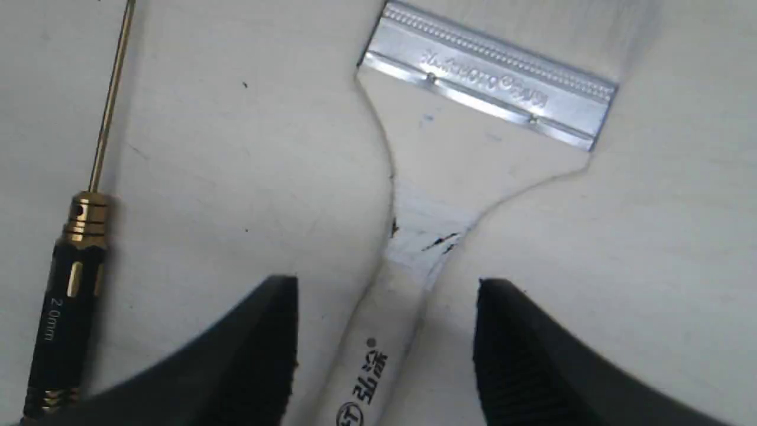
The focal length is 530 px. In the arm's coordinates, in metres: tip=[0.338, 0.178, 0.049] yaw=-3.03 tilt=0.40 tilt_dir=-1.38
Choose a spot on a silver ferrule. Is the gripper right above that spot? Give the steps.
Silver ferrule: at (491, 89)
Spot straight below the gripper: (391, 276)
Error right in the picture ≈ 0.036 m
Error up in the picture ≈ 0.071 m
Picture right, in the arm's axes = (cos(yaw), sin(yaw)) = (cos(-3.03), sin(-3.03)) = (-0.994, -0.111)
Picture up, in the arm's axes = (-sin(yaw), cos(yaw)) = (0.111, -0.994)
Move = error right × picture right + error up × picture up = 0.036 × (-0.994, -0.111) + 0.071 × (0.111, -0.994) = (-0.028, -0.075) m
Goal = tip + move = (0.338, 0.178) + (-0.028, -0.075) = (0.310, 0.103) m
Length of the move = √((-0.028)² + (-0.075)²) = 0.080 m
Lined up (within 0.02 m)? 0.080 ≥ 0.02, so no
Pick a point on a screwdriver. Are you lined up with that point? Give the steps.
Screwdriver: at (71, 284)
Spot straight below the gripper: (391, 276)
Error right in the picture ≈ -0.112 m
Error up in the picture ≈ -0.005 m
Picture right, in the arm's axes = (cos(yaw), sin(yaw)) = (cos(-3.03), sin(-3.03)) = (-0.994, -0.111)
Picture up, in the arm's axes = (-sin(yaw), cos(yaw)) = (0.111, -0.994)
Move = error right × picture right + error up × picture up = -0.112 × (-0.994, -0.111) + (-0.005) × (0.111, -0.994) = (0.111, 0.017) m
Goal = tip + move = (0.338, 0.178) + (0.111, 0.017) = (0.449, 0.195) m
Length of the move = √(0.111² + 0.017²) = 0.112 m
Lined up (within 0.02 m)? 0.112 ≥ 0.02, so no
